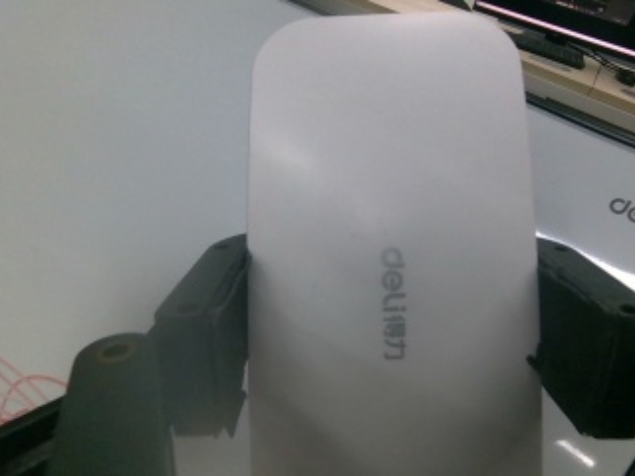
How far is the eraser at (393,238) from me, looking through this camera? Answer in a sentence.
I'd estimate 84 mm.

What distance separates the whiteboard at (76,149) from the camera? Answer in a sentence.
It's about 230 mm away.

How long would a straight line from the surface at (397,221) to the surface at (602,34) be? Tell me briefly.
roughly 1525 mm

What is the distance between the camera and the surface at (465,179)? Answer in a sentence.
It's about 85 mm away.

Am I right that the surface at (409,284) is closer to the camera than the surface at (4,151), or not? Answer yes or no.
Yes

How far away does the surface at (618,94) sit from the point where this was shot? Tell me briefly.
Close to 1096 mm.

